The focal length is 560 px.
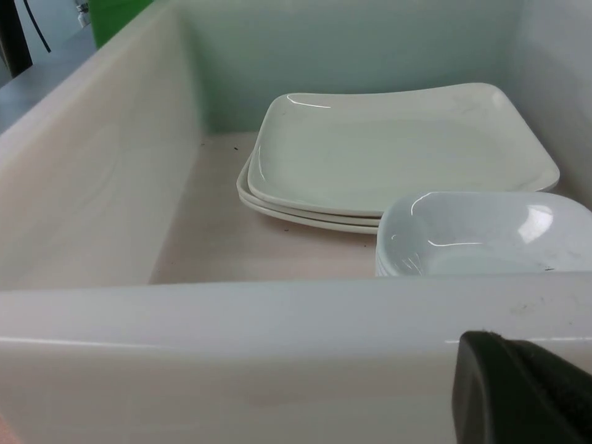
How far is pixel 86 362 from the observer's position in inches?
5.82

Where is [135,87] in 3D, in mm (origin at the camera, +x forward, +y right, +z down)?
(420, -121, -101)

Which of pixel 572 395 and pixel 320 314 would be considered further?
pixel 320 314

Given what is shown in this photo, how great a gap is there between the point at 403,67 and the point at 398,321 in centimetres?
49.1

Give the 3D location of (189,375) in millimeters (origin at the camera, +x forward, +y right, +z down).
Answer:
(147, -28, 41)

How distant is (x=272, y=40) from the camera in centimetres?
59.2

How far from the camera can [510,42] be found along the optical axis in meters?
0.571

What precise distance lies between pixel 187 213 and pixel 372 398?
34.9 centimetres

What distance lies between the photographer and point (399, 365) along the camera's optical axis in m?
0.141

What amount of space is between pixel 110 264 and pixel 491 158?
1.048 ft

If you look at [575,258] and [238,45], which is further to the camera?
[238,45]

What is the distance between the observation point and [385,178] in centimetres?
46.4

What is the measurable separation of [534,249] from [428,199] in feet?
0.229

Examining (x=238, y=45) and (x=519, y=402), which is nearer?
(x=519, y=402)

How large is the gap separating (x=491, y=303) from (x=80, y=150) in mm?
257

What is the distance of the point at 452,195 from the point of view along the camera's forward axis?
1.184 feet

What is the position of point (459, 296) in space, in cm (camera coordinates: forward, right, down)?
(15.3, 4.5, 2.1)

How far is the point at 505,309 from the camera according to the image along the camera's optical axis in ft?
0.487

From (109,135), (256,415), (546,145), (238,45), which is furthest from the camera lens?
(238,45)

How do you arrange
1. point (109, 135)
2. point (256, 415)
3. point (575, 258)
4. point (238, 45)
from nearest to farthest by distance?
point (256, 415) → point (575, 258) → point (109, 135) → point (238, 45)

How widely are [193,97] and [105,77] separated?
210 mm

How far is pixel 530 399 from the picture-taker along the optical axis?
0.272 feet

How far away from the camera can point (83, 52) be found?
3.056 feet
